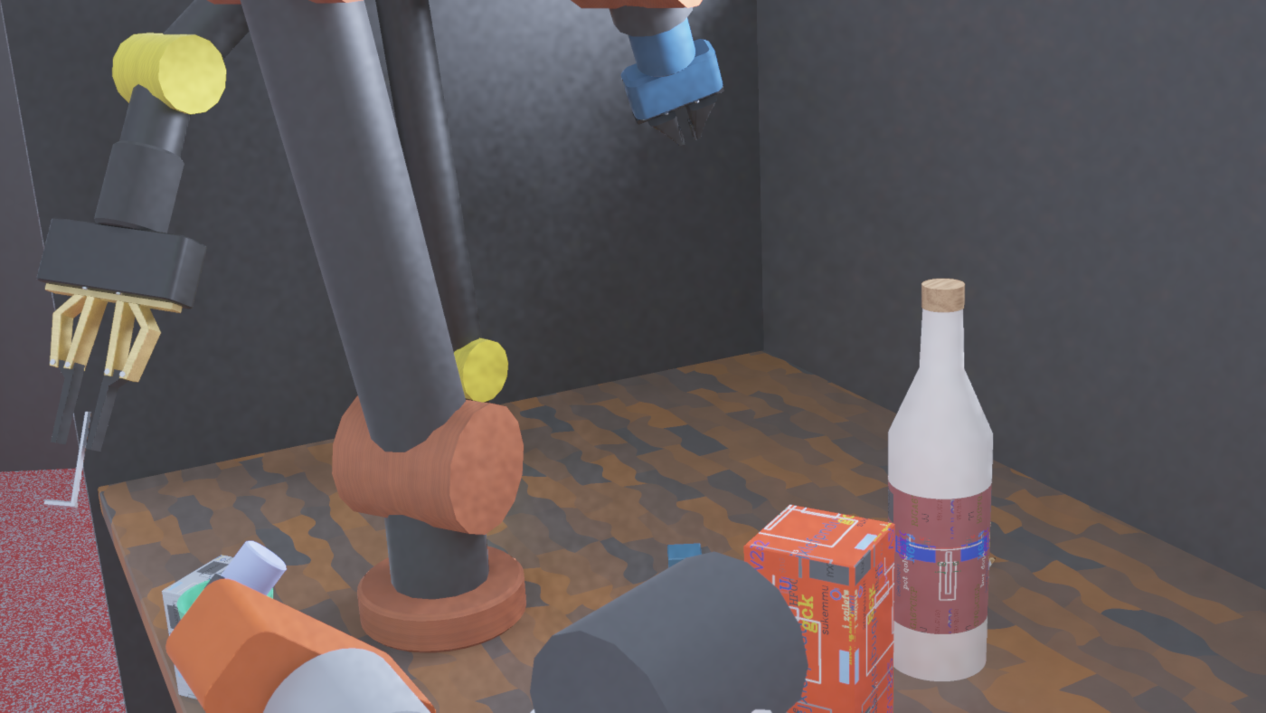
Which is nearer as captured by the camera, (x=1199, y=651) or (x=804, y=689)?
(x=804, y=689)

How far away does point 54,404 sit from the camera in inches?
156.39

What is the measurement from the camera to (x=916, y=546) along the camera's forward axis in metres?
1.063

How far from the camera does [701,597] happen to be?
562 millimetres

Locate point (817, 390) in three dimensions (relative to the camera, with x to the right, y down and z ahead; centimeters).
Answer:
(22.2, 4.1, 172.8)

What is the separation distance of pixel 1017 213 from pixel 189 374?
0.882 meters

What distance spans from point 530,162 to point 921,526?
2.565 ft

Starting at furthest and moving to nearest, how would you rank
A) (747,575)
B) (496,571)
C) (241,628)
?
(496,571), (241,628), (747,575)

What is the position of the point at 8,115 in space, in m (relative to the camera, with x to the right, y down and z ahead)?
(-1.618, -0.624, 3.728)

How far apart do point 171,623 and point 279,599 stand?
6.89 inches

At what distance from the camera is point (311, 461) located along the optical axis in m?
1.586

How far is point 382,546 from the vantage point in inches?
53.83

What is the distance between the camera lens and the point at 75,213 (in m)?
1.462

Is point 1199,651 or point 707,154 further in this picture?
point 707,154

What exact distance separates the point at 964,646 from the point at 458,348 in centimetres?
61.9

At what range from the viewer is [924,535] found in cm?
105.7

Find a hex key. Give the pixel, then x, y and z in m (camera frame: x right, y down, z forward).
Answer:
(78, 470), at (-0.451, 0.092, 1.171)

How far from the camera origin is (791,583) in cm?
87.3
